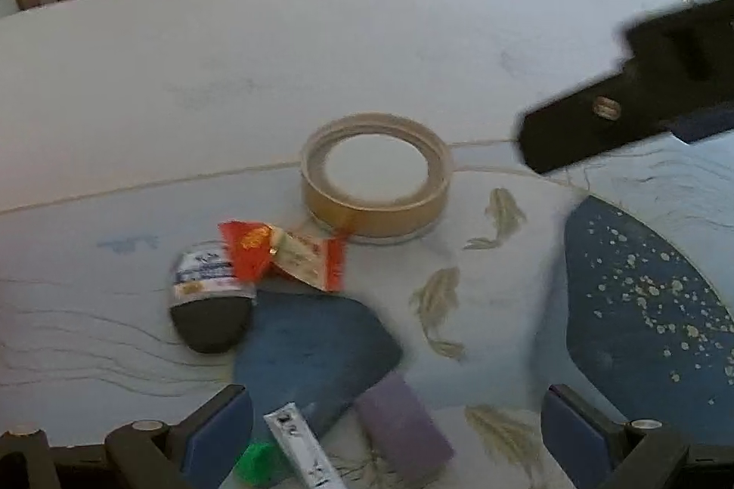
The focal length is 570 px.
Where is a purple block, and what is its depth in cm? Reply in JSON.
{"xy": [397, 422], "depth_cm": 20.3}
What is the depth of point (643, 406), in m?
0.221
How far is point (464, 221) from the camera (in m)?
0.287
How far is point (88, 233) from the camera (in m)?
0.261
